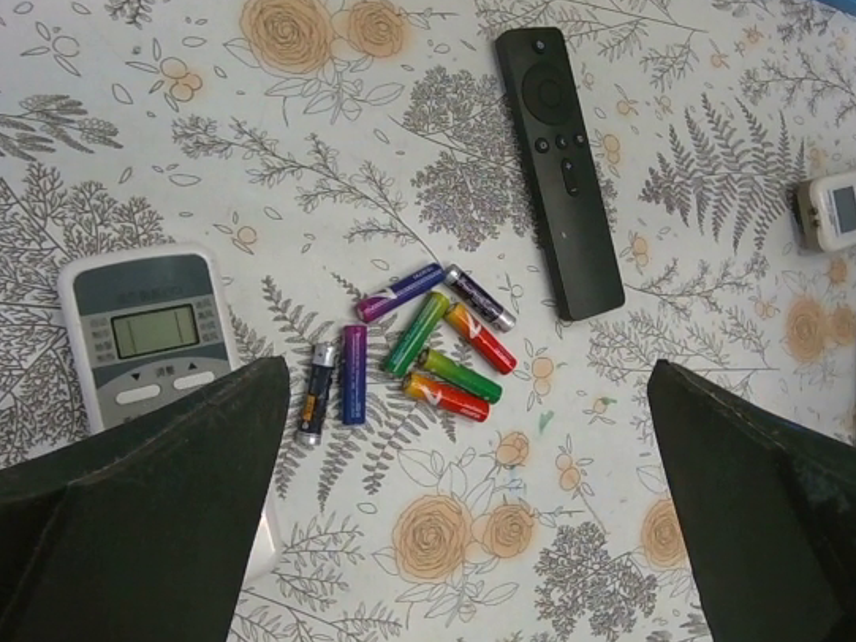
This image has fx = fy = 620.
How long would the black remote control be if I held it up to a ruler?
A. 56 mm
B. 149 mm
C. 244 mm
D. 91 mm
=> B. 149 mm
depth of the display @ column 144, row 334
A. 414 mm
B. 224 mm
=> B. 224 mm
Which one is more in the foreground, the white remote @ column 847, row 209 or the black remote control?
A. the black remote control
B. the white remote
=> A. the black remote control
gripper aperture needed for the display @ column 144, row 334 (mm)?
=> 14 mm
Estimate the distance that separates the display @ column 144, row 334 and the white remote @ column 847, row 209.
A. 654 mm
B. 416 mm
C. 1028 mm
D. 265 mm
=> B. 416 mm
